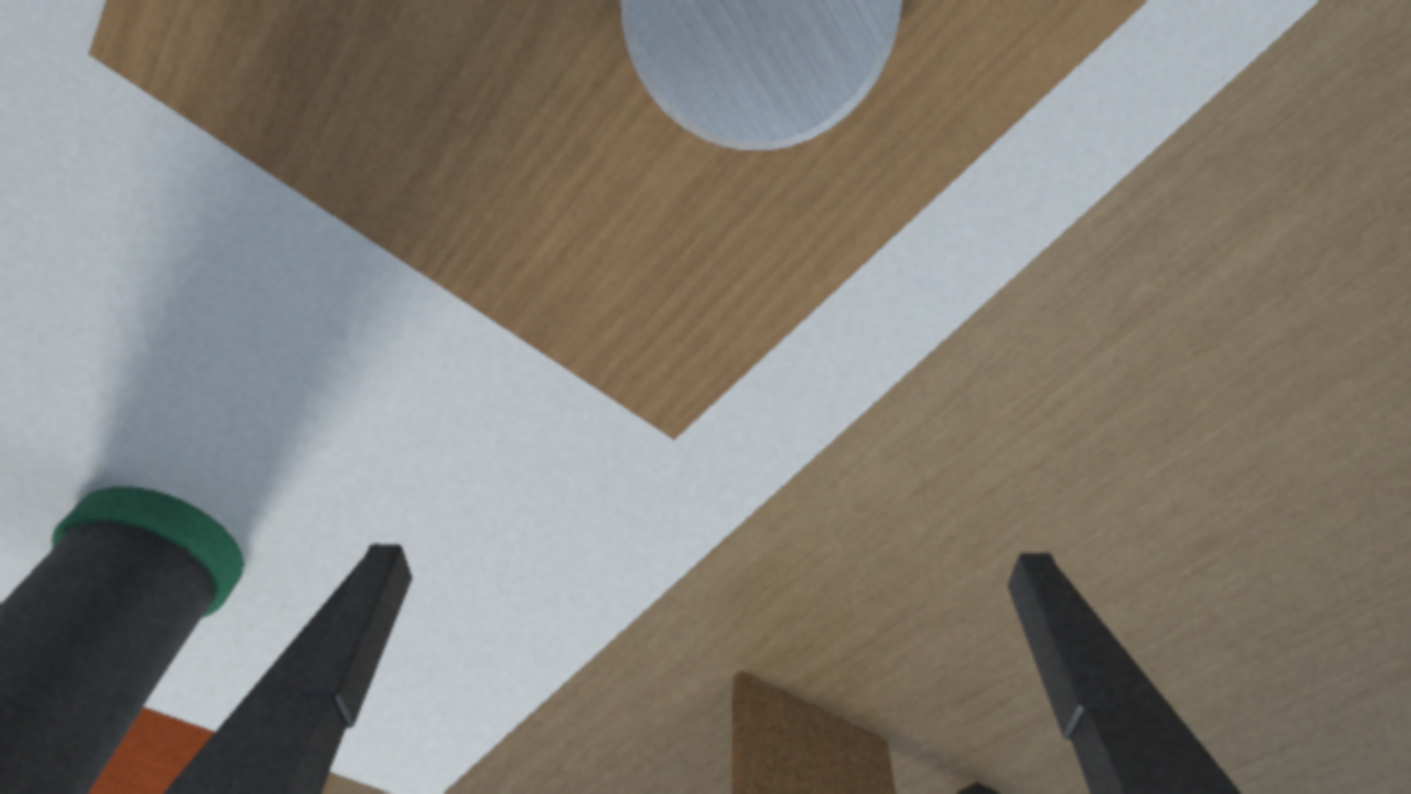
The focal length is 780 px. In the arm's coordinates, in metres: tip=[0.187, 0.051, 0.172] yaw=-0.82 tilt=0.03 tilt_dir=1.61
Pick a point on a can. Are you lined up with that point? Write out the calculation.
Can: pixel (759, 62)
Where the gripper would land: (725, 160)
Gap right in the image ≈ 0.011 m
Gap up in the image ≈ 0.044 m
Image right, in the arm's axes = (cos(yaw), sin(yaw)) = (cos(-0.82), sin(-0.82)) = (0.682, -0.731)
Image up, in the arm's axes = (-sin(yaw), cos(yaw)) = (0.731, 0.682)
Move = gap right * image right + gap up * image up = 0.011 * (0.682, -0.731) + 0.044 * (0.731, 0.682) = (0.040, 0.022) m
Target = tip + move = (0.187, 0.051) + (0.040, 0.022) = (0.227, 0.073) m
Distance to move = sqrt(0.040^2 + 0.022^2) = 0.046 m
Lined up (within 0.02 m)? 0.046 >= 0.02, so no
